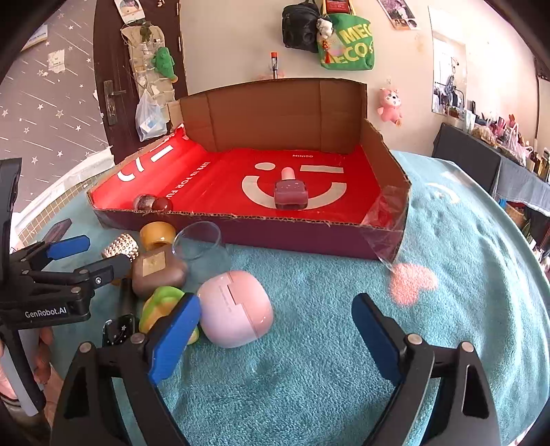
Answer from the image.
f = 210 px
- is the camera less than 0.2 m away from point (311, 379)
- yep
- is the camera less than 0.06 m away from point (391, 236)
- nope
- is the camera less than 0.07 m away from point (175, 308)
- nope
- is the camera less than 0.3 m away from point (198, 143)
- nope
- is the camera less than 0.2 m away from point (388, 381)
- yep
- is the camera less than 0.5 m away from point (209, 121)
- yep
